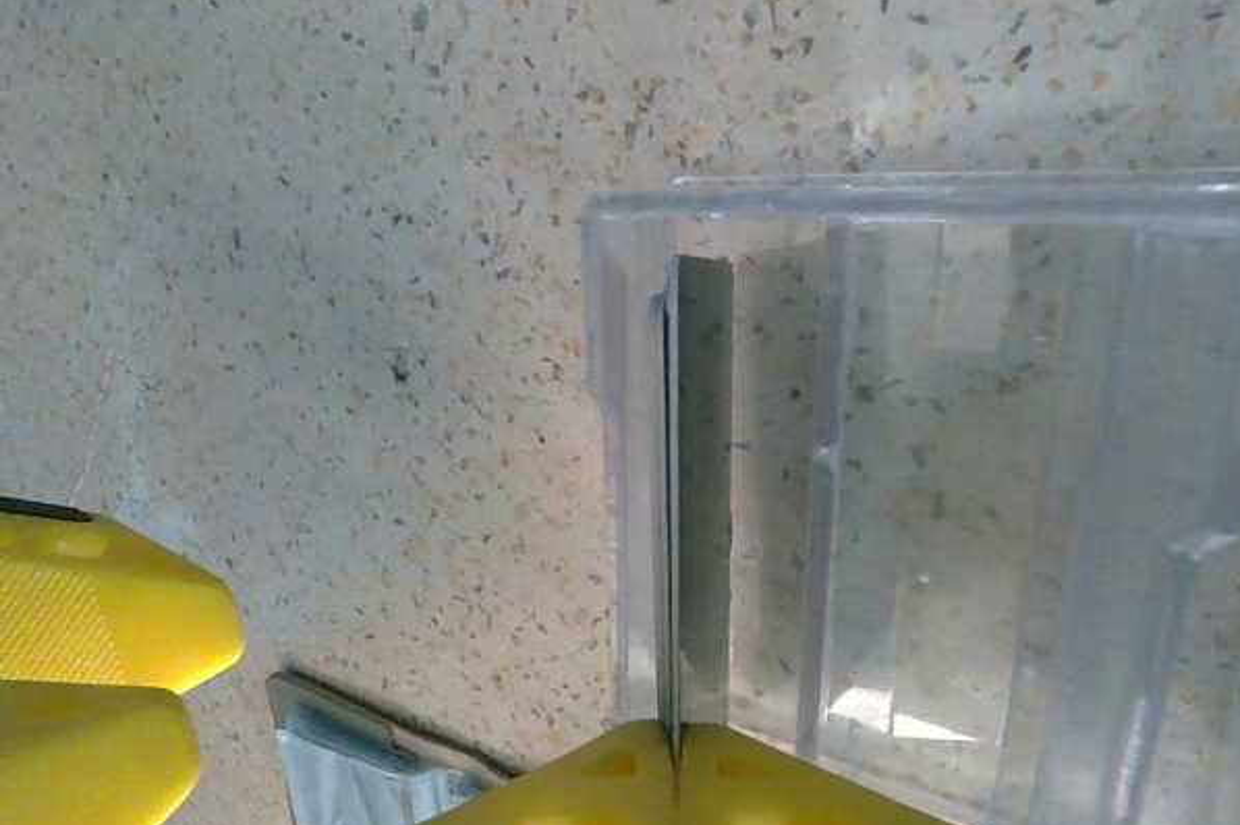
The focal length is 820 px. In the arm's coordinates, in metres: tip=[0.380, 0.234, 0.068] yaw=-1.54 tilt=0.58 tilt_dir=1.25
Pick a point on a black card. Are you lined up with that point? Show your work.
Black card: pixel (668, 498)
Spot straight below the gripper: (850, 588)
Gap right in the image ≈ -0.007 m
Gap up in the image ≈ 0.028 m
Image right, in the arm's axes = (cos(yaw), sin(yaw)) = (cos(-1.54), sin(-1.54)) = (0.031, -1.000)
Image up, in the arm's axes = (-sin(yaw), cos(yaw)) = (1.000, 0.031)
Move = gap right × image right + gap up × image up = -0.007 × (0.031, -1.000) + 0.028 × (1.000, 0.031) = (0.028, 0.008) m
Target = tip + move = (0.380, 0.234) + (0.028, 0.008) = (0.408, 0.242) m
Length of the move = √(0.028² + 0.008²) = 0.029 m
Lined up (within 0.02 m)? 0.029 ≥ 0.02, so no
